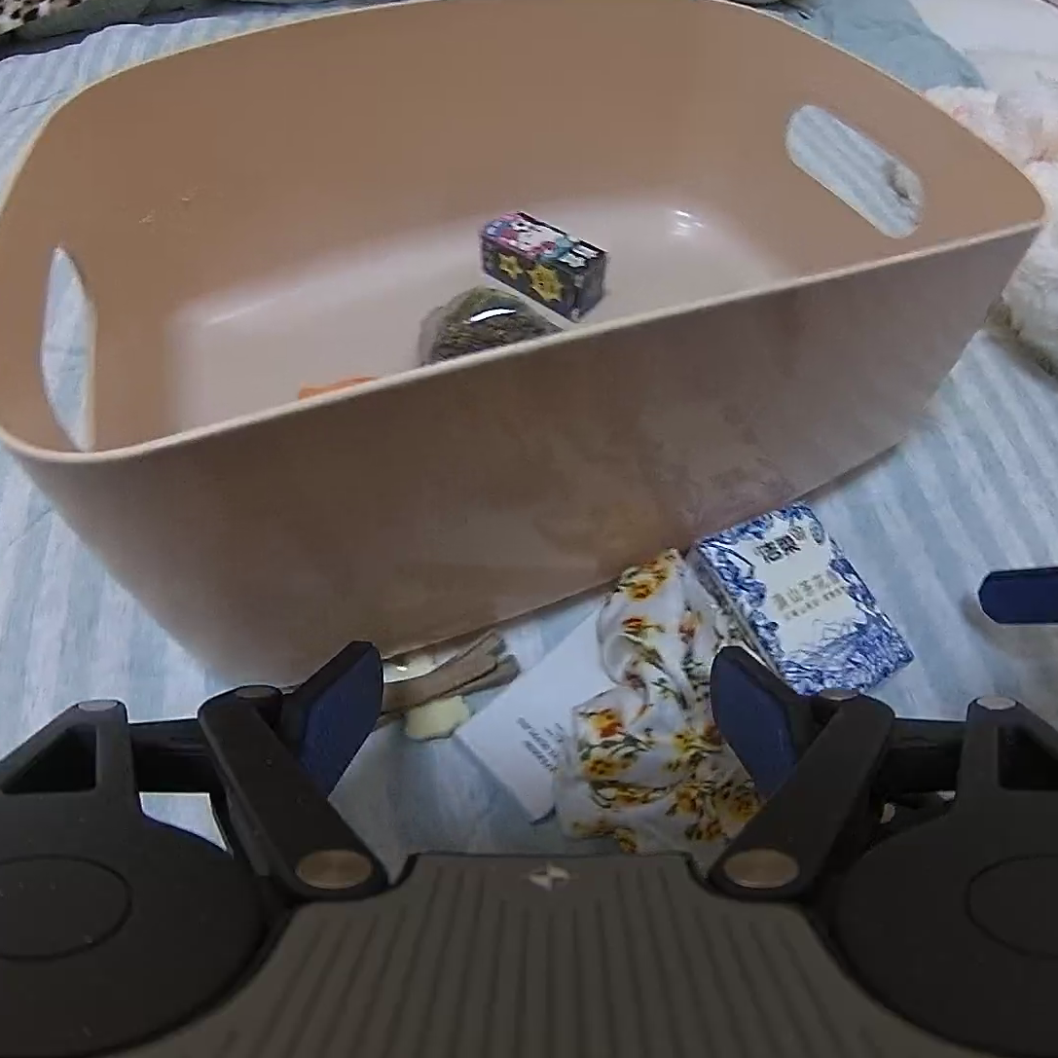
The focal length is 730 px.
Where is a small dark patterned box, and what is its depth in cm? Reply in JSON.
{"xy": [542, 265], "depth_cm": 27.7}
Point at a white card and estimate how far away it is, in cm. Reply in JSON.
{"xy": [537, 728], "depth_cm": 18.4}
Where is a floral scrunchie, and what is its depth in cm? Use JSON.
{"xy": [650, 723], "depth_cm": 15.8}
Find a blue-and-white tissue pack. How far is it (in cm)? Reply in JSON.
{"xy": [800, 615], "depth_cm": 19.1}
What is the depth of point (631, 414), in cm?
13.5
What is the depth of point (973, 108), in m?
0.322
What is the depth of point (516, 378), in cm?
11.2
